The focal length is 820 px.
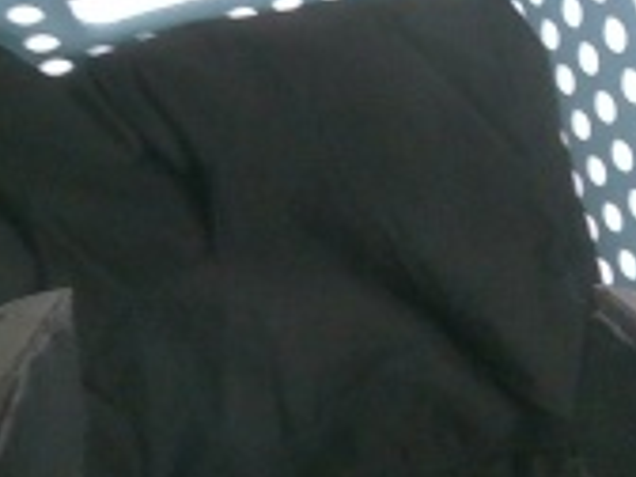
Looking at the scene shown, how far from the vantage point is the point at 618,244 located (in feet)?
0.83

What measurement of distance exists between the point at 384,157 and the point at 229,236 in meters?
0.05

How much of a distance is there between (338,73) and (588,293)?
103 mm

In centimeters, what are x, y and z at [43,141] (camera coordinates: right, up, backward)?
(-7.8, 2.7, -23.0)

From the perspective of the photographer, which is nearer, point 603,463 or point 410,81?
point 603,463

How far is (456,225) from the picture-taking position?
0.845 ft

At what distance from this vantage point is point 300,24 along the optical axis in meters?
0.26

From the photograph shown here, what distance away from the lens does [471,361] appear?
0.26 m

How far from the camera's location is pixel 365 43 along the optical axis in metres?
0.26

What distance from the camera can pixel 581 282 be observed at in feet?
0.86

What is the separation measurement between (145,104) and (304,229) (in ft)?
0.20

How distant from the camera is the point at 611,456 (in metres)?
0.09

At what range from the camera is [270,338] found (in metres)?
0.25

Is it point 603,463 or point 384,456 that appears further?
point 384,456

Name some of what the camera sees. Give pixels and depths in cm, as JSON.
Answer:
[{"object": "cloth", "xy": [300, 198], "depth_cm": 25.5}]

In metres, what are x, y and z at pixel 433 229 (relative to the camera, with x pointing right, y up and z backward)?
(0.035, 0.003, -0.257)

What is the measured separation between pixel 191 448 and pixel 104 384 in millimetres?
32

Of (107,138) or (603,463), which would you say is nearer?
(603,463)
